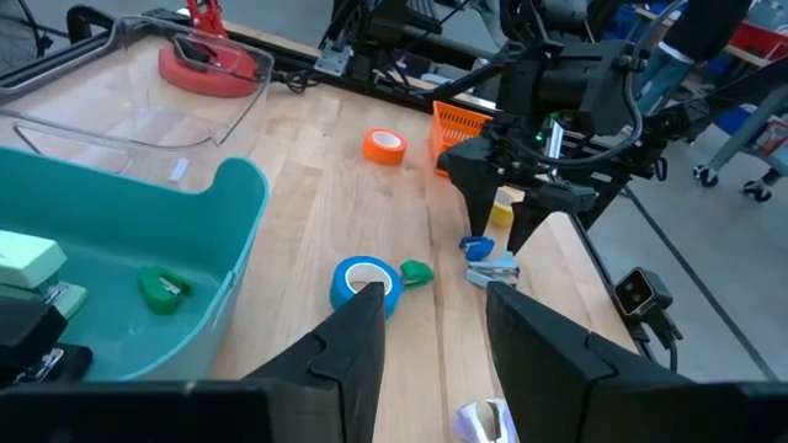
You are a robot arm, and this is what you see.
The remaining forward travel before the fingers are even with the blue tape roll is 9.2 inches.
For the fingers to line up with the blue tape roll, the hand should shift 1.7 inches to the left.
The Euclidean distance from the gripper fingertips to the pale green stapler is 10.6 inches.
